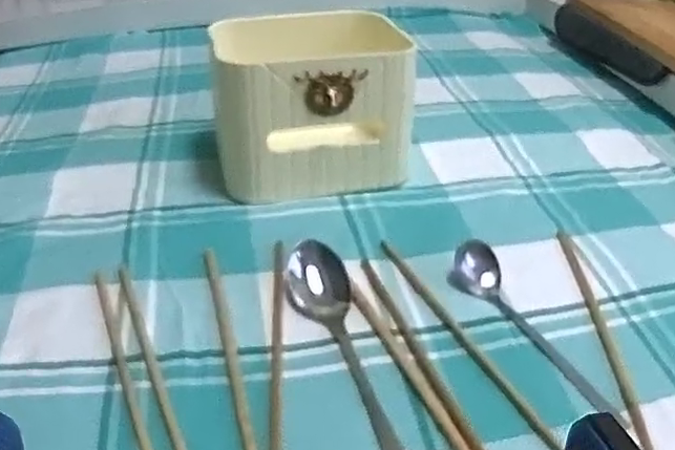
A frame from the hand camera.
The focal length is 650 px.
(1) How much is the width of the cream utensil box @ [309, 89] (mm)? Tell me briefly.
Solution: In reality, the cream utensil box @ [309, 89] is 157 mm wide.
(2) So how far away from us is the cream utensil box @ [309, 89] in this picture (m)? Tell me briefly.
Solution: In this image, the depth of the cream utensil box @ [309, 89] is roughly 0.481 m.
